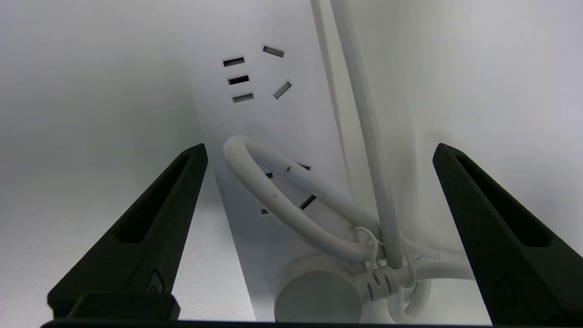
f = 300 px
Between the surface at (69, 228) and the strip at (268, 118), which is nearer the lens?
strip at (268, 118)
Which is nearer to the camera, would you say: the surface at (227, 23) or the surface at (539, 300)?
surface at (539, 300)
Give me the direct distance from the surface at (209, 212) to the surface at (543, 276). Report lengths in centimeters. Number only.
12.2
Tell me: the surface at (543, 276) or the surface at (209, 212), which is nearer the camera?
surface at (543, 276)
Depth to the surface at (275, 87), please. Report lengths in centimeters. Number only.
11.1
